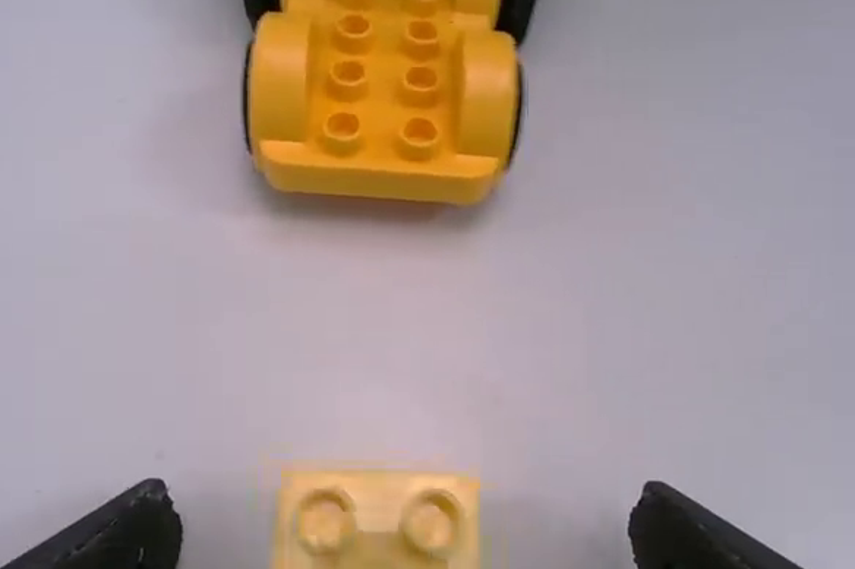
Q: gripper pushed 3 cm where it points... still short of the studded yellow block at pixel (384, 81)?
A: yes
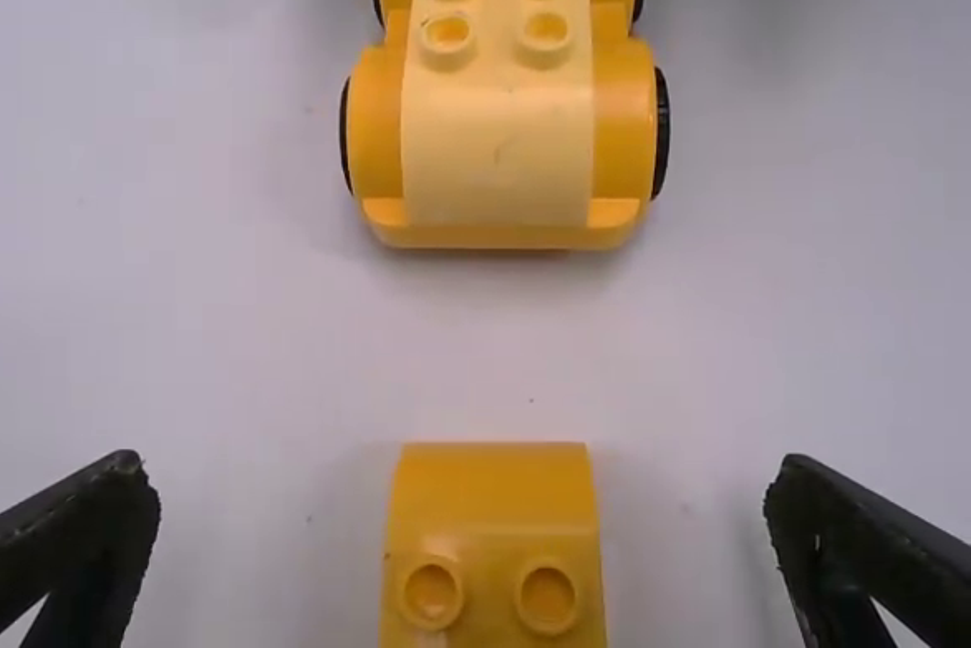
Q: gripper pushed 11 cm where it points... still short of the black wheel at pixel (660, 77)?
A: no
